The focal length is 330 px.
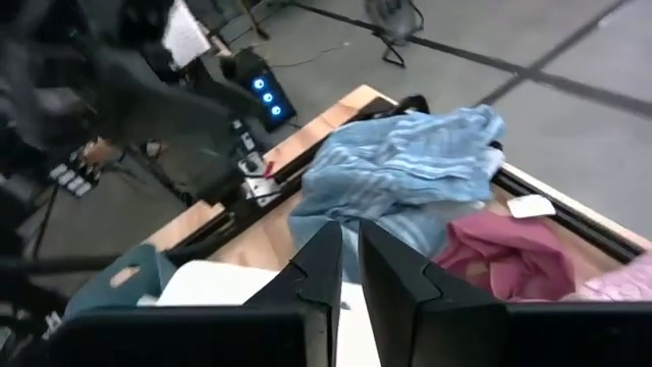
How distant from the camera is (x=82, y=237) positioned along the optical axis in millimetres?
2528

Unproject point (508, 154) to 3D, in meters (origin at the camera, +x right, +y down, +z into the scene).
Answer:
(0.854, -0.132, 1.527)

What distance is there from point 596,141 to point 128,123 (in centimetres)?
174.4

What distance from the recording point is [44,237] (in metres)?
2.825

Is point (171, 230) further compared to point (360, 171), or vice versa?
point (171, 230)

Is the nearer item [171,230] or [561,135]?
[171,230]

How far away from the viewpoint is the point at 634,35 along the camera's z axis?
1.698 m

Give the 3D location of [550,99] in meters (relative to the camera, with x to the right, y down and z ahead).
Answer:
(1.130, -0.418, 1.641)

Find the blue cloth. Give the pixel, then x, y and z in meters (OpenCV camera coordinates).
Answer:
(409,167), at (0.125, -0.023, 0.490)

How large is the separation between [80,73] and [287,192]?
19.68 inches

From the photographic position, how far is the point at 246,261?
0.620 m

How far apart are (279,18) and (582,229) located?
4457 mm

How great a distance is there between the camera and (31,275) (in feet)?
1.746

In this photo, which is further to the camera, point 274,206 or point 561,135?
point 561,135

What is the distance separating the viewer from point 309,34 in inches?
134.46

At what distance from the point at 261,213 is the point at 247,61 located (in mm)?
1850

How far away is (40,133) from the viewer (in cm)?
18.4

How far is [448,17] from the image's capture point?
8.440 ft
